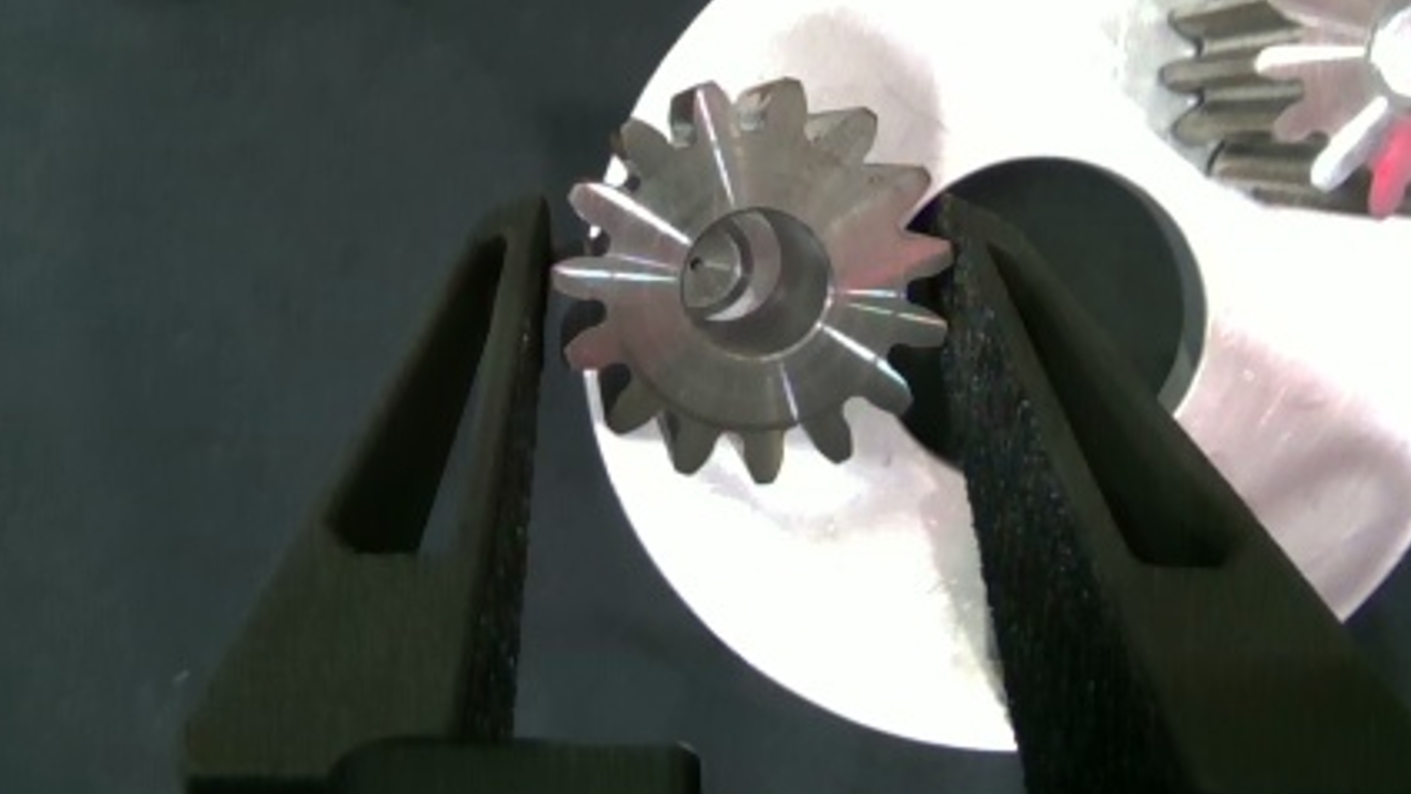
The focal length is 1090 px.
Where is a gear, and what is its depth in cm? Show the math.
Pixel: (755, 261)
Edges: (737, 436), (767, 84)
Span in pixels = sqrt((767 - 737)^2 + (436 - 84)^2) = 353 px
Physical span ≈ 3.5 cm
Distance = focal length * physical span / span in pixels = 1090 * 3.5 / 353 = 10.8 cm
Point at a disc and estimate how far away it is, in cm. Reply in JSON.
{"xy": [962, 5], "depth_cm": 15.1}
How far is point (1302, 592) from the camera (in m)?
0.075
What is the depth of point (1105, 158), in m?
0.154
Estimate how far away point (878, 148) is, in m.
0.153
